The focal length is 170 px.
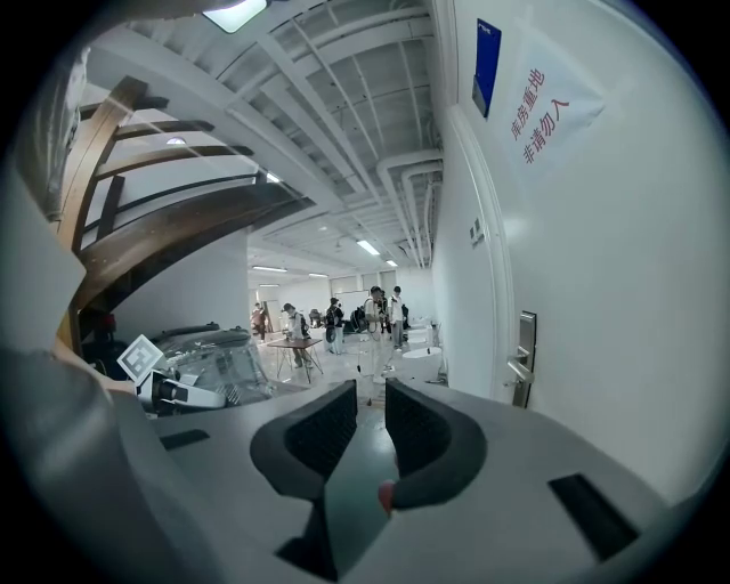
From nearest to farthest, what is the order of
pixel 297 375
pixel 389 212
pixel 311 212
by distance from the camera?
pixel 311 212
pixel 389 212
pixel 297 375

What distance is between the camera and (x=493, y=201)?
0.46 meters

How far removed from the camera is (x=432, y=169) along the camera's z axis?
1.18m

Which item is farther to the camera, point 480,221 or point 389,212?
point 389,212

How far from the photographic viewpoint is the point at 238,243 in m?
2.18

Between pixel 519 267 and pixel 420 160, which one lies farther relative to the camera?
pixel 420 160

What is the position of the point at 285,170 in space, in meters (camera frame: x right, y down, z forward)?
(-0.694, -1.060, 1.189)

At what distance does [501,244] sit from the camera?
1.540 feet

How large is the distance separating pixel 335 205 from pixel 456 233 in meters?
1.43

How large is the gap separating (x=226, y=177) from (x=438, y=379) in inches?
181.78

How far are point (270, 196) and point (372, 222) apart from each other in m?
2.02

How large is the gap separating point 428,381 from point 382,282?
9.331ft

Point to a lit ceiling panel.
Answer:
(235, 14)

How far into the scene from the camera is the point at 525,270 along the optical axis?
36.3cm

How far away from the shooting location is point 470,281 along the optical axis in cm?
95.7

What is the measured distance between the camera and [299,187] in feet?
4.79

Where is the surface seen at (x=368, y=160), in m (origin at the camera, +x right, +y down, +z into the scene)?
(0.011, -1.361, 1.470)

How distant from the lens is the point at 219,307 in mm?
1805

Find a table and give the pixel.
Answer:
(294,342)
